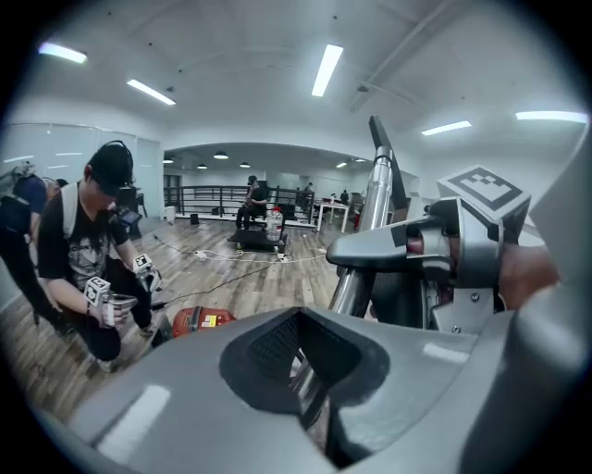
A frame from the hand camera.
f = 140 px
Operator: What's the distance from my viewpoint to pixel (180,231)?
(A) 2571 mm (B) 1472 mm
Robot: (A) 2571 mm
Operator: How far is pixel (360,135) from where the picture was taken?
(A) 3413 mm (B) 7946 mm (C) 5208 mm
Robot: (A) 3413 mm
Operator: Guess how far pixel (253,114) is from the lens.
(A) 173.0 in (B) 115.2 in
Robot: (B) 115.2 in
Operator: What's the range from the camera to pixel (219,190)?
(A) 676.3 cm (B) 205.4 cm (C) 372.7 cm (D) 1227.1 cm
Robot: (C) 372.7 cm
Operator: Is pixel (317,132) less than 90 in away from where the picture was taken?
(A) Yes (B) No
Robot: (B) No
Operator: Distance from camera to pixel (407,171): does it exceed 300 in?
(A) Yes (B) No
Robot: (B) No
